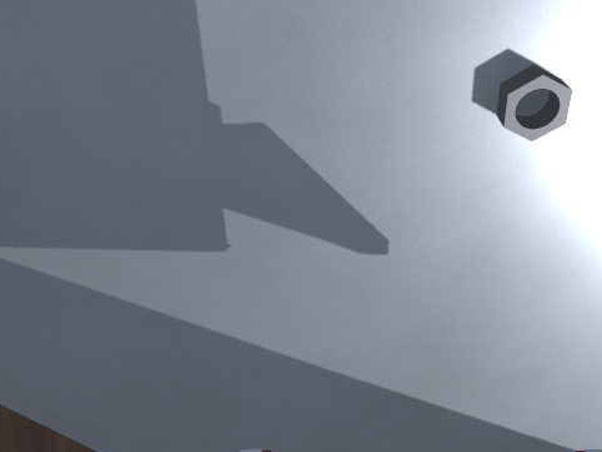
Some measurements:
1. Quick one: depth of the nut near column 545, row 115? Tell me briefly.
It's about 120 mm away.
2. Quick one: depth of the spot at column 518, row 66? Tell me briefly.
It's about 118 mm away.
3. Quick one: depth of the spot at column 500, row 219? Tell me briefly.
It's about 140 mm away.
4. Quick one: depth of the spot at column 11, row 99? Tell me briefly.
It's about 128 mm away.
5. Quick one: depth of the spot at column 583, row 405? Tell me briefly.
It's about 178 mm away.
6. Quick one: depth of the spot at column 326, row 127? Tell me briefly.
It's about 128 mm away.
